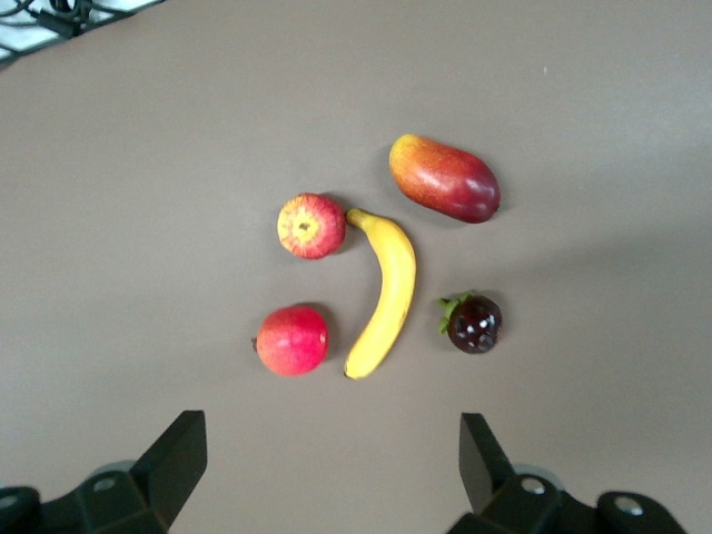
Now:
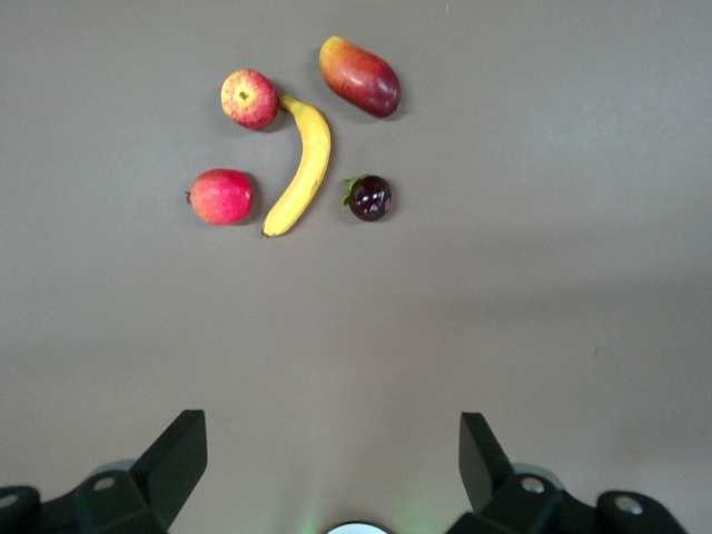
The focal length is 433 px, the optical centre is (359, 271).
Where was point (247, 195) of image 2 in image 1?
[322, 338]
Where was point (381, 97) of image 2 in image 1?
[474, 200]
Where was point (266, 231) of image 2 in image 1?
[349, 374]
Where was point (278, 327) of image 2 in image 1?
[376, 479]
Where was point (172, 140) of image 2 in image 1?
[231, 276]
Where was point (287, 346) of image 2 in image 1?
[389, 500]
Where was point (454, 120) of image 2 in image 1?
[573, 209]
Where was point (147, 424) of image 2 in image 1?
out of view
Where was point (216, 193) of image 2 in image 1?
[286, 345]
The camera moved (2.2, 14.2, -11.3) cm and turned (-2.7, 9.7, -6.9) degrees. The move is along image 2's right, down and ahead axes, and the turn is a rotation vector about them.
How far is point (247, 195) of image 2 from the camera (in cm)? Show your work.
Same point in image 1: (322, 338)
Lens distortion: small
With the camera's turn undone = (322, 338) rotated by (2.7, -9.7, 6.9) degrees = (240, 309)
Disparity in y = 309 - 195 = 114 px
Pixels from centre = 309 - 271 = 38 px
Depth = (focal length * move down - pixels from centre * move ahead) / disparity = (433 * 14.2 - 38 * (-11.3)) / 114 = (6148.6 - (-429.4)) / 114 = 6578 / 114 = 57.7 cm
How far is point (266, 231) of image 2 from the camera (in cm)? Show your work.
Same point in image 1: (349, 374)
Lens distortion: small
With the camera's turn undone = (349, 374) rotated by (2.7, -9.7, 6.9) degrees = (264, 348)
Disparity in y = 348 - 231 = 117 px
Pixels from centre = 348 - 271 = 77 px
Depth = (focal length * move down - pixels from centre * move ahead) / disparity = (433 * 14.2 - 77 * (-11.3)) / 117 = (6148.6 - (-870.1)) / 117 = 7018.7 / 117 = 60.0 cm
